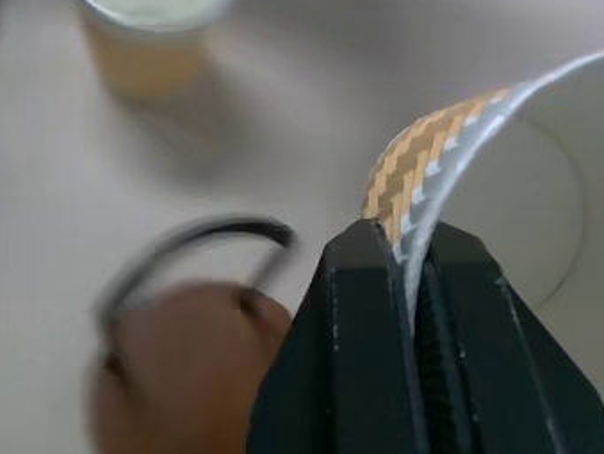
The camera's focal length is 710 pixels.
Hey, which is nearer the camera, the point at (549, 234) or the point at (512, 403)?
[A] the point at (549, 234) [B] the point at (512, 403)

B

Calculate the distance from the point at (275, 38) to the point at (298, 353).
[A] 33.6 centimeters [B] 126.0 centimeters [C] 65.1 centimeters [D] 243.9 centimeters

A

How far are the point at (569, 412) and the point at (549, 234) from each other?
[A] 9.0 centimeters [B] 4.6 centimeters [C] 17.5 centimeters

A

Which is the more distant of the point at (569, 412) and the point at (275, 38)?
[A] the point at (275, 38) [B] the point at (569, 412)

A

